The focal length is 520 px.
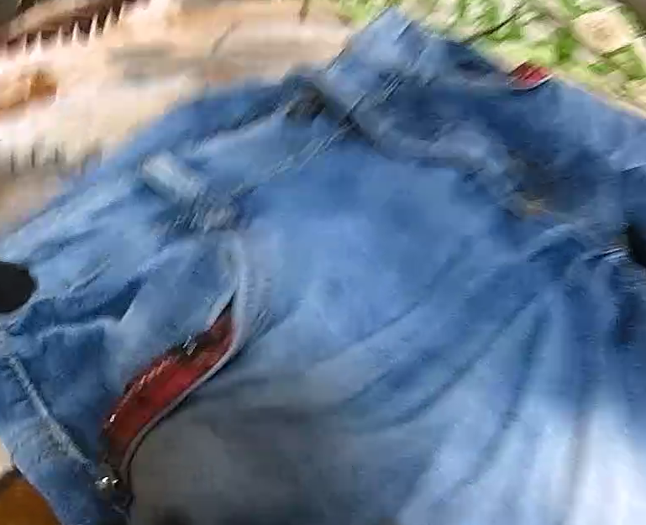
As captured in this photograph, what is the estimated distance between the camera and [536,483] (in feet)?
0.374

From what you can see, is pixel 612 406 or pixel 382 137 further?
pixel 382 137

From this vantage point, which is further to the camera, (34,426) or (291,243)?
(291,243)

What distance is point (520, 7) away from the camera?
1.383 ft

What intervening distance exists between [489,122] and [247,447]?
169 millimetres

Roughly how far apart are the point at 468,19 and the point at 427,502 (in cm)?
42.3

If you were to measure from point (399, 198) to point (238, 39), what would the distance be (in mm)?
274

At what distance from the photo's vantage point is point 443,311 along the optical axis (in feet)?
0.504

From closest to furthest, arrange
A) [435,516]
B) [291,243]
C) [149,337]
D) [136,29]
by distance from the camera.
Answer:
1. [435,516]
2. [149,337]
3. [291,243]
4. [136,29]

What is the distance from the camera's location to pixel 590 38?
409mm

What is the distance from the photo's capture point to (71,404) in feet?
0.426

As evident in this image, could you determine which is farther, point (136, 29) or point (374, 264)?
point (136, 29)

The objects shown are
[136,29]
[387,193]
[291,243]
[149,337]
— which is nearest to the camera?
[149,337]

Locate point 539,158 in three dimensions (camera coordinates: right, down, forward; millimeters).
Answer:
(88, -46, 195)

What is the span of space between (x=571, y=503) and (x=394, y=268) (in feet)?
0.286

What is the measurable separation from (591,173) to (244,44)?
285mm

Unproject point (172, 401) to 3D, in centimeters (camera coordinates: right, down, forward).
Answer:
(-3.9, 3.6, 12.7)

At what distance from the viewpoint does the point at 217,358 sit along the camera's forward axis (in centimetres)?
13.3

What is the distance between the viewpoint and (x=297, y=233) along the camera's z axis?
16.4 centimetres

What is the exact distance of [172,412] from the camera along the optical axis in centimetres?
12.6

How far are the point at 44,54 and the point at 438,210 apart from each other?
1.277ft

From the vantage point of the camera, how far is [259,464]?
118 mm

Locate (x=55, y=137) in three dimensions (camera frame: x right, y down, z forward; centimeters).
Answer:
(-14.7, -8.0, 26.3)
